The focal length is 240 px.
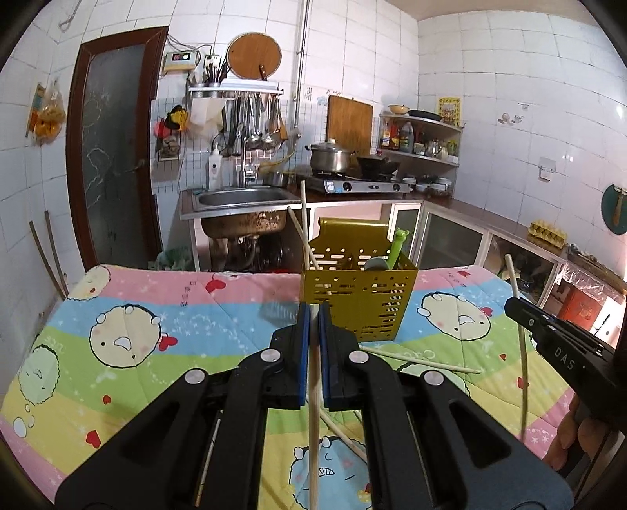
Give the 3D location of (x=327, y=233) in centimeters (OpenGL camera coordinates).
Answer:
(1.9, 2.3, -34.5)

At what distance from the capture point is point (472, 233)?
1284mm

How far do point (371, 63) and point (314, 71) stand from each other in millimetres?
600

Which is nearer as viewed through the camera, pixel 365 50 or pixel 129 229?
pixel 129 229

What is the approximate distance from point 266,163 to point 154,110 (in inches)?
32.18

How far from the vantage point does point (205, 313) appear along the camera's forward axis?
35.9cm

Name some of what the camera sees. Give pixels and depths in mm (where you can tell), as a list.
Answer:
- pale wooden chopstick (314,424)
- green frog-topped utensil (398,249): 350 mm

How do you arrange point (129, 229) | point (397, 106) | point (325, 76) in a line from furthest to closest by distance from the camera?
point (397, 106) > point (325, 76) > point (129, 229)

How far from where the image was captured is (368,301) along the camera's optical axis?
1.025 feet

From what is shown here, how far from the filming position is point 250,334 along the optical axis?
33.4cm

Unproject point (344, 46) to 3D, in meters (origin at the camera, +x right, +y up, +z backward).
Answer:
(0.241, 1.589, -1.394)

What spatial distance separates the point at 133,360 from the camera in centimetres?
24.2

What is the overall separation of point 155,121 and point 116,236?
0.769 meters

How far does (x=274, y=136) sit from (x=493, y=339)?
4.914 ft

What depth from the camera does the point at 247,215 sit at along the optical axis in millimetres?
1080

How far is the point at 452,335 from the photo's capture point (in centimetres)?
34.5

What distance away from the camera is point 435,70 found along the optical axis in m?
1.653

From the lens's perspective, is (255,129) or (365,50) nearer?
(255,129)
